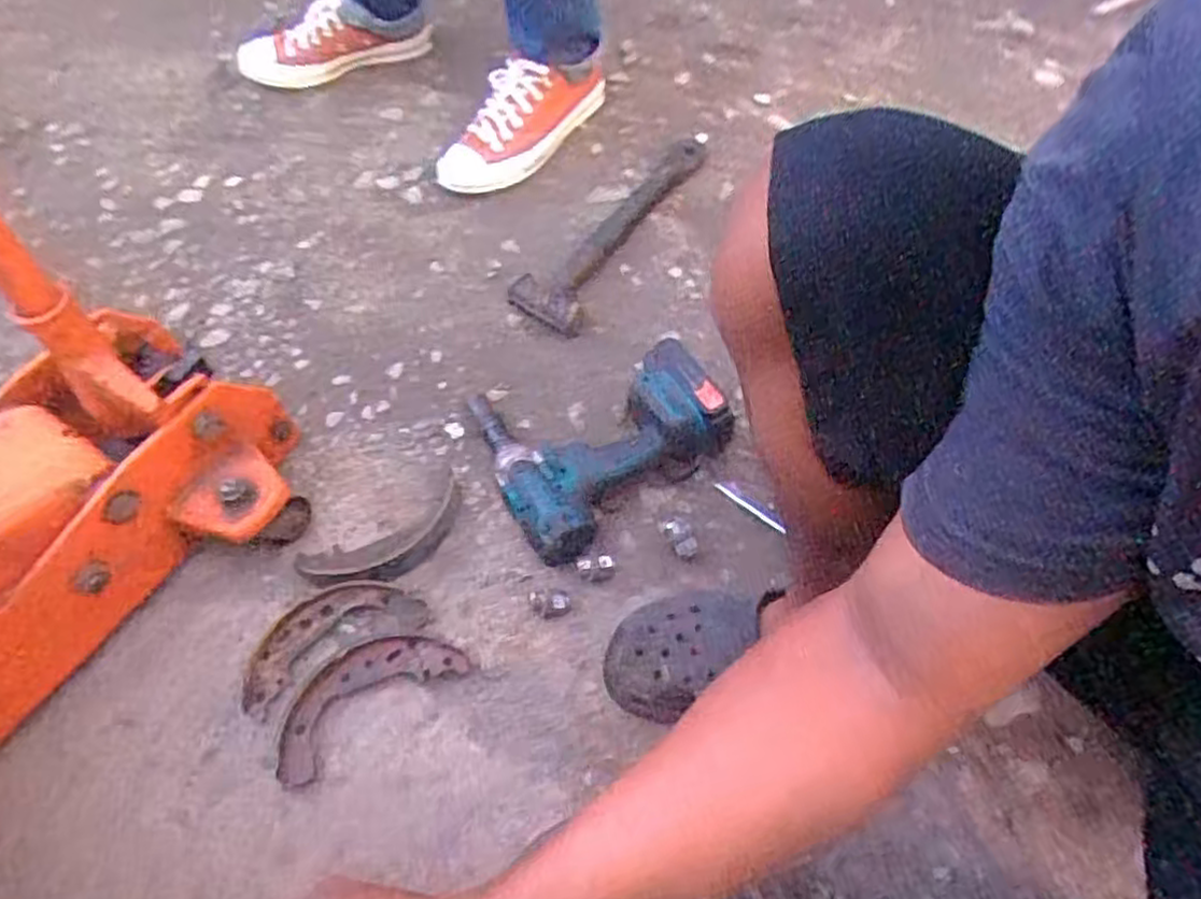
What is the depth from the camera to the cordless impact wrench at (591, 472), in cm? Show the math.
Edge pixels: (497, 487), (727, 402)
True size across the line of sight ≈ 25.2 cm
Apparent size = √((727 − 497)² + (487 − 402)²) = 245 px
Focal length ≈ 780 px
Depth = focal length × true size / apparent size = 780 × 25.2 / 245 = 80.2 cm
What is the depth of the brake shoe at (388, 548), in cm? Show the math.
Edge pixels: (297, 574), (456, 478)
True size across the line of sight ≈ 18.2 cm
Apparent size = √((456 − 297)² + (574 − 478)²) = 186 px
Depth = focal length × true size / apparent size = 780 × 18.2 / 186 = 76.3 cm
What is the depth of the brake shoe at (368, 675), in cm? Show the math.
Edge pixels: (276, 778), (461, 649)
True size across the line of sight ≈ 20.2 cm
Apparent size = √((461 − 276)² + (778 − 649)²) = 226 px
Depth = focal length × true size / apparent size = 780 × 20.2 / 226 = 69.7 cm
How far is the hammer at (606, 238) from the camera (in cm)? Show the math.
Edge pixels: (685, 137), (544, 327)
True size across the line of sight ≈ 29.5 cm
Apparent size = √((685 − 544)² + (327 − 137)²) = 237 px
Depth = focal length × true size / apparent size = 780 × 29.5 / 237 = 97.1 cm
